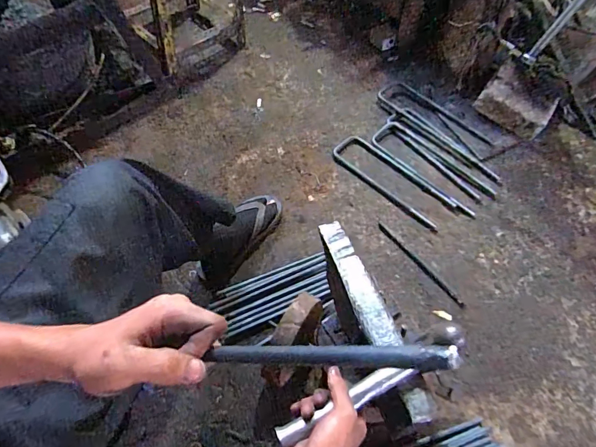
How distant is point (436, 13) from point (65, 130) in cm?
115.9

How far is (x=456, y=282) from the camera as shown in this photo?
3.212 feet

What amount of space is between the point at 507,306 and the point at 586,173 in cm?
53.0

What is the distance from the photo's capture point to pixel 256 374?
0.84m

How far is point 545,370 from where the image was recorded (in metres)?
0.88

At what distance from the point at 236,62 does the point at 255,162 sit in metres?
0.45

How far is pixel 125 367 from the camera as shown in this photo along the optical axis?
269mm

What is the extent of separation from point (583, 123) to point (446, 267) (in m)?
0.66

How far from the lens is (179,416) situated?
0.81 metres

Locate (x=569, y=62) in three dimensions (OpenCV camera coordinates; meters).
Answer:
(0.803, -0.478, 1.206)

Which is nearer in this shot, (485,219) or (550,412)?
(550,412)

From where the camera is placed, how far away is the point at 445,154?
1.19 meters

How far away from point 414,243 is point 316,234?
248 mm

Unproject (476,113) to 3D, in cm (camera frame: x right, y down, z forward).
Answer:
(53.7, -32.9, 122.3)

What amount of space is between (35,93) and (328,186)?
117.5 cm

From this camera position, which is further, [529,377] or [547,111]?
[547,111]

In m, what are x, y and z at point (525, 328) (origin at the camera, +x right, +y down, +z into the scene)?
(0.519, 0.240, 0.931)

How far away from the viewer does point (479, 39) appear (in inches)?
46.22

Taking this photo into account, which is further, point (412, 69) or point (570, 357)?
point (412, 69)

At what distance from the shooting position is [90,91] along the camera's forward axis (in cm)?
124.7

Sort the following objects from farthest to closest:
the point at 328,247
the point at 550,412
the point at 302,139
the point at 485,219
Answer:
the point at 302,139 → the point at 485,219 → the point at 550,412 → the point at 328,247

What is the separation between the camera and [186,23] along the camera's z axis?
4.853 feet

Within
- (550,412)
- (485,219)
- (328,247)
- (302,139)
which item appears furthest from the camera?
(302,139)
